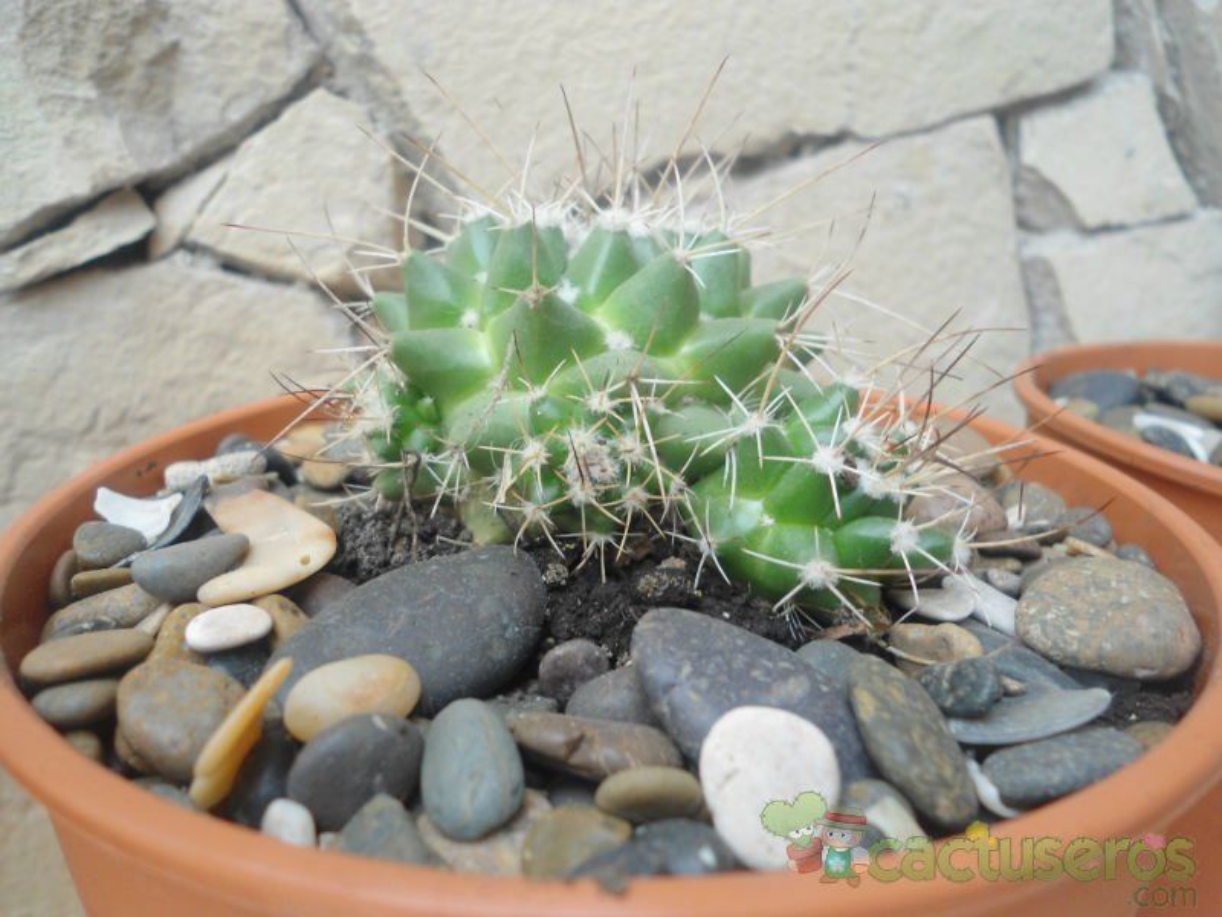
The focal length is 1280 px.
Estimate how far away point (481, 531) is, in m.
0.179
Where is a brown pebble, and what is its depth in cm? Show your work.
Position in the image: (84, 656)
Opposite edges: (19, 670), (151, 642)
Span in the image = √((151 - 19)² + (670 - 642)²) = 135 px
Real span ≈ 1.6 cm
Distance from the camera = focal length × real span / span in the image = 1280 × 1.6 / 135 = 15.2 cm
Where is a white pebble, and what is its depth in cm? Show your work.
Position in the image: (762, 777)
Opposite edges: (735, 855), (785, 711)
Span in the image = √((785 - 735)² + (855 - 711)²) = 152 px
Real span ≈ 1.6 cm
Distance from the camera = focal length × real span / span in the image = 1280 × 1.6 / 152 = 13.5 cm
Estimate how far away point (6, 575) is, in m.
0.171
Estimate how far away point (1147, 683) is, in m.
0.162
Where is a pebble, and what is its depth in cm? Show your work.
Position in the image: (437, 622)
Opposite edges: (275, 653), (541, 607)
Span in the image = √((541 - 275)² + (653 - 607)²) = 270 px
Real span ≈ 3.3 cm
Distance from the camera = focal length × real span / span in the image = 1280 × 3.3 / 270 = 15.6 cm
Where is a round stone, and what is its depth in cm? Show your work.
Position in the image: (1109, 619)
Opposite edges: (1021, 601), (1199, 639)
Span in the image = √((1199 - 1021)² + (639 - 601)²) = 182 px
Real span ≈ 2.3 cm
Distance from the camera = focal length × real span / span in the image = 1280 × 2.3 / 182 = 16.2 cm
